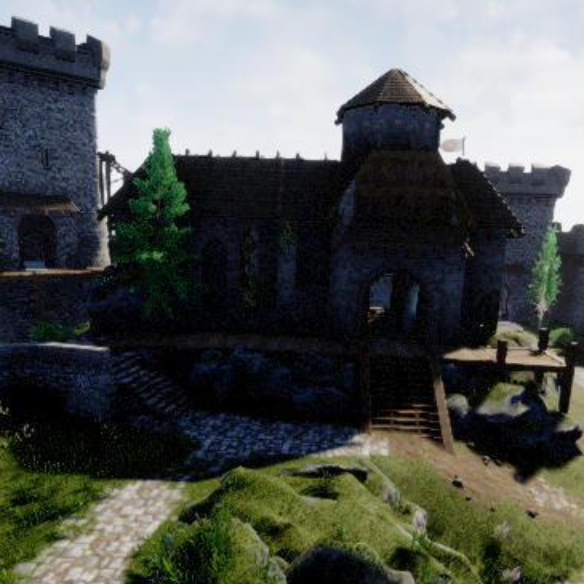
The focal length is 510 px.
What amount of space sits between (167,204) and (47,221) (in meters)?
20.7

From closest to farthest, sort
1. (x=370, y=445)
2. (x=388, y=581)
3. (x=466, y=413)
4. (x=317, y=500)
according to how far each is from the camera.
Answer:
(x=388, y=581) < (x=317, y=500) < (x=370, y=445) < (x=466, y=413)

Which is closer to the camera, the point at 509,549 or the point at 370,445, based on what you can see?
the point at 509,549

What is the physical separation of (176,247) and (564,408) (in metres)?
19.7

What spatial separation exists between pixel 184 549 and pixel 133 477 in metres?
7.03

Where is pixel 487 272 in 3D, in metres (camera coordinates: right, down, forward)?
(10.45, -0.95, 27.19)

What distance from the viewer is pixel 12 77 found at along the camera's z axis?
1489 inches

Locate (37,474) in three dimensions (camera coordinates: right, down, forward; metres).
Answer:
(-7.63, 5.52, 15.21)

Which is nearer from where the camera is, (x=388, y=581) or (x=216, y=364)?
(x=388, y=581)

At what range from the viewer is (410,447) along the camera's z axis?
18.1 meters

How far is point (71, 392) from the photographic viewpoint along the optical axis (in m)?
19.6

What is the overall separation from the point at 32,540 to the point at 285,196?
66.3ft

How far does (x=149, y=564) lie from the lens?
9864 millimetres

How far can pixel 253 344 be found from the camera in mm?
23821

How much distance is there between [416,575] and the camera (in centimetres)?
1057

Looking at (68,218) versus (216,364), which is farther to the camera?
(68,218)

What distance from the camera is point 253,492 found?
1268cm

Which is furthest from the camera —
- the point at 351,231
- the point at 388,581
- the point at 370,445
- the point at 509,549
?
the point at 351,231

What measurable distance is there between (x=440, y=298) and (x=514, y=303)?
3888cm

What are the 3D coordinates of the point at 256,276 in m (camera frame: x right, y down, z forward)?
(-1.86, -0.77, 27.99)

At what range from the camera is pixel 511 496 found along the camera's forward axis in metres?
17.0

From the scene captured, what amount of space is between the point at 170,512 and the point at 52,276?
29709 millimetres

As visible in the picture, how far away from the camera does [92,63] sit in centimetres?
4084
